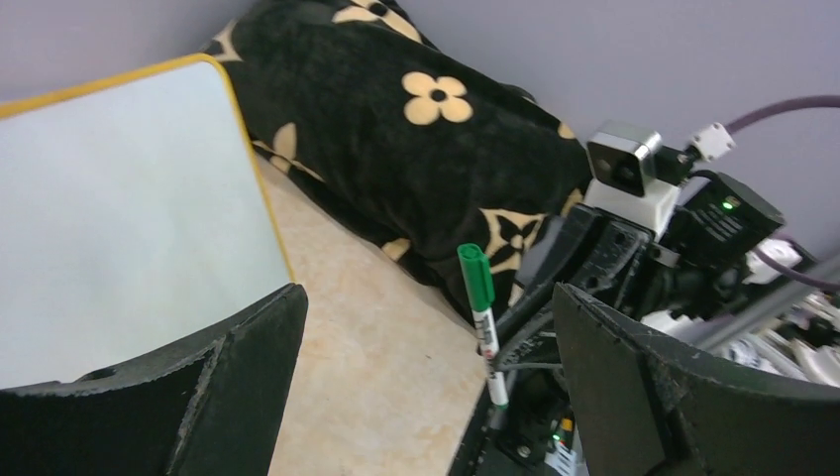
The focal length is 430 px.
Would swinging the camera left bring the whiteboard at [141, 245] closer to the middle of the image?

yes

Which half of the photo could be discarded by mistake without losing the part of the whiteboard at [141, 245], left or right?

right

